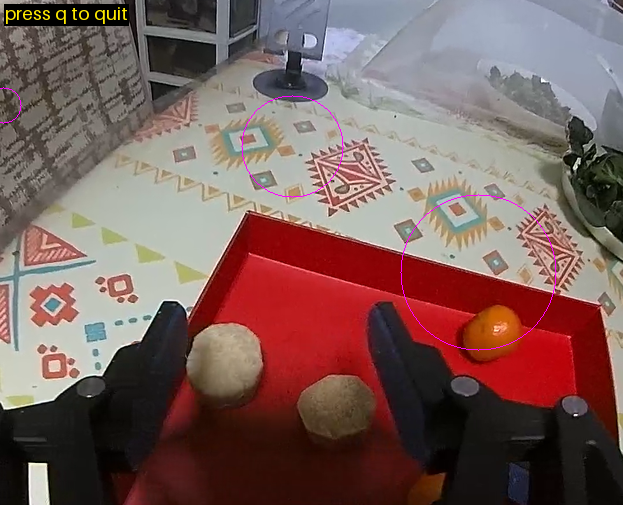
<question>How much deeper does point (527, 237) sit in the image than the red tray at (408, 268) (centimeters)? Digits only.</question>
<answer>7.2</answer>
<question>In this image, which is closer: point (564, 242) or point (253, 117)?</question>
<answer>point (564, 242)</answer>
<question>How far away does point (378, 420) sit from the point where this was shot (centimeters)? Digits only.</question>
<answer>17.6</answer>
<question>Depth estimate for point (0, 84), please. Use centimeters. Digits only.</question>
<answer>30.1</answer>
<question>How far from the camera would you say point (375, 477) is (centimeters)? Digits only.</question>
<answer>15.7</answer>
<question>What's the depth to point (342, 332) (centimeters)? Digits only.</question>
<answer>20.5</answer>
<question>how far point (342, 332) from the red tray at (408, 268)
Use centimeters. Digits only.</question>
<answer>4.9</answer>
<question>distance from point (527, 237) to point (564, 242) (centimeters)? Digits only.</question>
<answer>4.3</answer>
